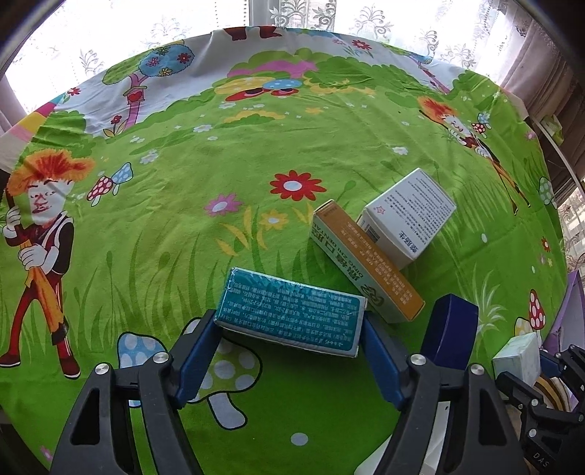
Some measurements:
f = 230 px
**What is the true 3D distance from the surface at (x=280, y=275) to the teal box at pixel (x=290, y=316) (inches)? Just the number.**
1.6

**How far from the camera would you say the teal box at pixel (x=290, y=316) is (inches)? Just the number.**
4.0

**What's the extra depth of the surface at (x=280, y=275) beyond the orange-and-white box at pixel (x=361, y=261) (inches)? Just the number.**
1.1

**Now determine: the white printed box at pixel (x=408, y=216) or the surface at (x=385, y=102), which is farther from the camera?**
surface at (x=385, y=102)

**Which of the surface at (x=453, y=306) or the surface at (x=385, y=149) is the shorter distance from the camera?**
surface at (x=453, y=306)

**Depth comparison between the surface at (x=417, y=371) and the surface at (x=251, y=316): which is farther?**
surface at (x=251, y=316)

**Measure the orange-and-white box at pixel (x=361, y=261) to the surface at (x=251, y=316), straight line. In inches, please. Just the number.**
2.4

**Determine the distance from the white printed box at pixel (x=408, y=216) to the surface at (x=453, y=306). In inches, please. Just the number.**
2.6

